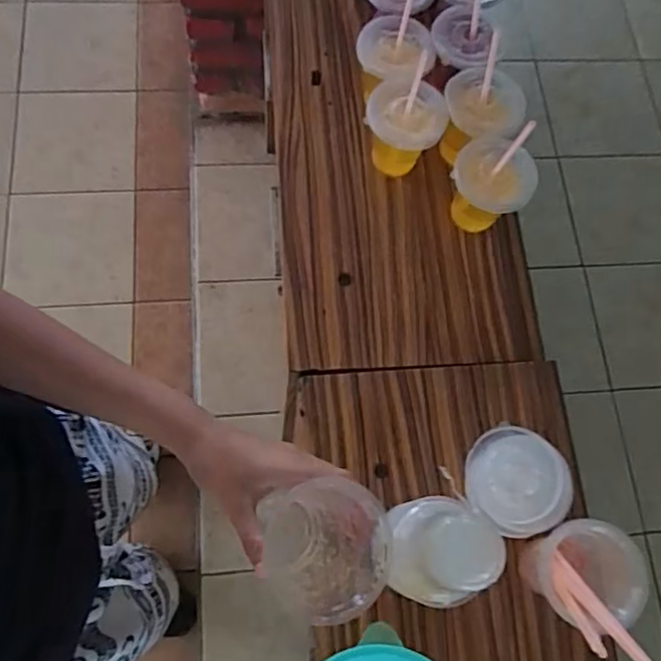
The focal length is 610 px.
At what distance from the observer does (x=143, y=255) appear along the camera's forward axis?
1.406 metres

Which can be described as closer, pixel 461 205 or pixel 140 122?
pixel 461 205

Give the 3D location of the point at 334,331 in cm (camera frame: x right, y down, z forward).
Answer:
(0.4, 0.1, 69.0)

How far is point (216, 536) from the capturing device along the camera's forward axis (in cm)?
114.9

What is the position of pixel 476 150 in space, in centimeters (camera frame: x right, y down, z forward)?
(16.4, -20.2, 68.0)

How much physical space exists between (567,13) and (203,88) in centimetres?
98.0

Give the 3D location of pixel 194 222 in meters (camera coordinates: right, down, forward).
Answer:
(-0.304, -0.241, 1.353)

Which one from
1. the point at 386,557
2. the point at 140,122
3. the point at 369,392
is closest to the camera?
the point at 386,557

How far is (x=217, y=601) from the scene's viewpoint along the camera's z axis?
3.673 ft

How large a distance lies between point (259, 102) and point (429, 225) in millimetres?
786

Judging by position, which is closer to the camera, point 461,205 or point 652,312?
point 461,205

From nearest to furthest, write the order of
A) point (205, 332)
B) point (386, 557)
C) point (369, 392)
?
point (386, 557), point (369, 392), point (205, 332)

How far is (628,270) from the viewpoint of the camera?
4.595ft

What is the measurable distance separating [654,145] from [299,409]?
1358mm

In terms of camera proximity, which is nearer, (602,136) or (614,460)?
(614,460)

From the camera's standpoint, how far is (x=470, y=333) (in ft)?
2.323

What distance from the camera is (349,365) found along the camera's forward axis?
68.0cm

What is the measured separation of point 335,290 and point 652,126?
4.148 feet

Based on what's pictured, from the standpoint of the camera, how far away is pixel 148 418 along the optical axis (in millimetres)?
411

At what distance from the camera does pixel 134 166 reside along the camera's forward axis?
147.2 cm

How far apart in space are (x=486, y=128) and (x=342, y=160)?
18.1 centimetres

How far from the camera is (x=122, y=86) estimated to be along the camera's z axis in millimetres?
1507

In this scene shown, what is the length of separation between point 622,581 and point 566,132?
1359 mm
